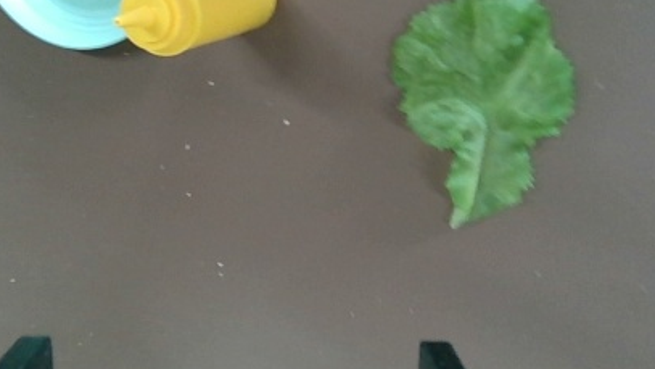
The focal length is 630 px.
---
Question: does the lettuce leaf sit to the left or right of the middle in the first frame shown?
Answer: right

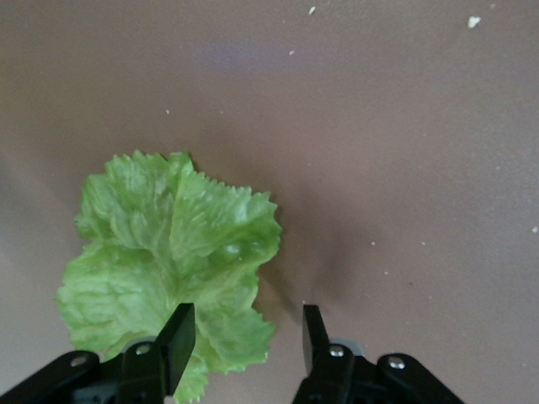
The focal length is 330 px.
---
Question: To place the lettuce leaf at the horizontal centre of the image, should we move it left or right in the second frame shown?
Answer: right

